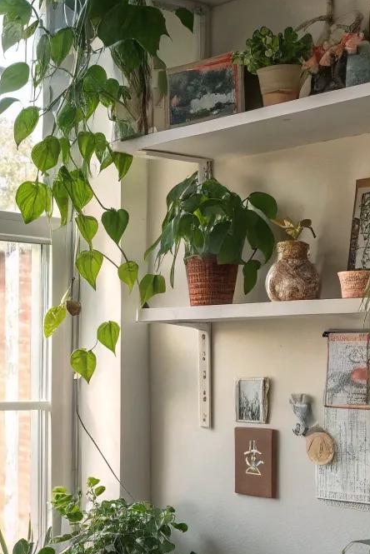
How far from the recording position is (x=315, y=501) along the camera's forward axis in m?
2.03

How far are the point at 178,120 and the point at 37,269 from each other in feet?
1.79

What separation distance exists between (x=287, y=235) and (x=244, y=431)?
43 cm

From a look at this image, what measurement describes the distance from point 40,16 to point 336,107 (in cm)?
93

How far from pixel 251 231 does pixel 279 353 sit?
0.88 ft

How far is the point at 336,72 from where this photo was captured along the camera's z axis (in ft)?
6.39

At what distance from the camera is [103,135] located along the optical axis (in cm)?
224

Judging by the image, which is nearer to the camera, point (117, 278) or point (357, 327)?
point (357, 327)

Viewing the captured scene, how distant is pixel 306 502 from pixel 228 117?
2.59 ft

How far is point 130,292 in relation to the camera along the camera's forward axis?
7.84 ft

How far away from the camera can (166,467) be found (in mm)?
2350

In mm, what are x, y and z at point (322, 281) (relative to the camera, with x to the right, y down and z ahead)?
(279, 12, 2064)

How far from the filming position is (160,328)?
7.88 feet

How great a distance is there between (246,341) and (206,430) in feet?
0.77

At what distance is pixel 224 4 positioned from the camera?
235 centimetres

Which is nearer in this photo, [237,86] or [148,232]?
[237,86]

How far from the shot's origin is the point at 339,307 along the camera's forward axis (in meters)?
1.78

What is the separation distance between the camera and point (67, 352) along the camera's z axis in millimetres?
2465

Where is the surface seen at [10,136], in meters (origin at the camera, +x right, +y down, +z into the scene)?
(-0.42, -0.34, 2.40)

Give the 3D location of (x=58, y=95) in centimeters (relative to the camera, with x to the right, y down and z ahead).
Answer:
(-31, -44, 247)
